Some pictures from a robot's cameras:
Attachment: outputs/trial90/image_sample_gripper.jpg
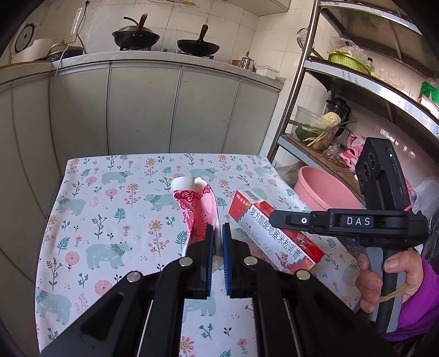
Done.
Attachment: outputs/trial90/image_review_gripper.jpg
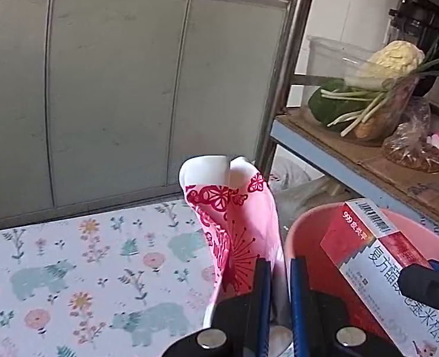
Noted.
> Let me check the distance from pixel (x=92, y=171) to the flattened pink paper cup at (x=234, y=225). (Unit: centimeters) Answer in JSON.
{"result_cm": 101.6}
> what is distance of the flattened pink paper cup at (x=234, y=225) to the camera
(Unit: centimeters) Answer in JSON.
{"result_cm": 14.8}
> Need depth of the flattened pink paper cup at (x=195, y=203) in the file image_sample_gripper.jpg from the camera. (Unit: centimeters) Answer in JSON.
{"result_cm": 14.6}
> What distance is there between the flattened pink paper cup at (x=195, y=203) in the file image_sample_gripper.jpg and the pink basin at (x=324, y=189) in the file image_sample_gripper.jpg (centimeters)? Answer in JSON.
{"result_cm": 51.1}
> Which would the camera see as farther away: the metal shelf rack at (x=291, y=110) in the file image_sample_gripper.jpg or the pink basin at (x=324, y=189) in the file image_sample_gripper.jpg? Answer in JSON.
{"result": "metal shelf rack"}
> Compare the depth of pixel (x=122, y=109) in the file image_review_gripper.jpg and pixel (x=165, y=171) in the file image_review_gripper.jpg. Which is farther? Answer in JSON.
{"result": "pixel (x=165, y=171) in the file image_review_gripper.jpg"}
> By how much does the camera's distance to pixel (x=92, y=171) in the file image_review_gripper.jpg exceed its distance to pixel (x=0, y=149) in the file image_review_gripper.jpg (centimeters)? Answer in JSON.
{"result_cm": 20.8}
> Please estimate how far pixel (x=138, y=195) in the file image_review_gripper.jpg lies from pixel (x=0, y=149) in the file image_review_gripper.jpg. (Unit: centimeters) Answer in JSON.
{"result_cm": 50.1}
